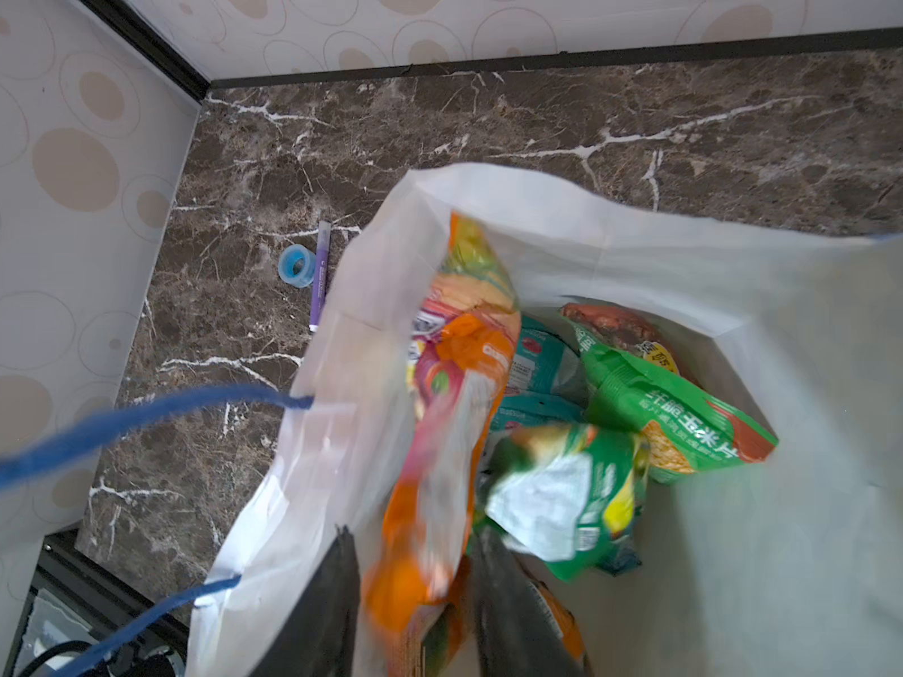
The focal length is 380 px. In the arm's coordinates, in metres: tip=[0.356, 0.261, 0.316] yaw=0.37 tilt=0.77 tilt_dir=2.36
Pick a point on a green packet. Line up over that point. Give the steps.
Green packet: pixel (667, 410)
Going straight down, the gripper lands at: (527, 456)
Gap right in the picture ≈ 0.090 m
Gap up in the picture ≈ 0.035 m
Picture right, in the arm's axes = (cos(yaw), sin(yaw)) = (cos(0.37), sin(0.37)) = (0.932, 0.362)
Picture up, in the arm's axes = (-sin(yaw), cos(yaw)) = (-0.362, 0.932)
Move = gap right × picture right + gap up × picture up = 0.090 × (0.932, 0.362) + 0.035 × (-0.362, 0.932) = (0.071, 0.065) m
Goal = tip + move = (0.356, 0.261) + (0.071, 0.065) = (0.427, 0.326) m
Length of the move = √(0.071² + 0.065²) = 0.096 m
Lined up before moving (within 0.02 m)? 0.096 ≥ 0.02, so no
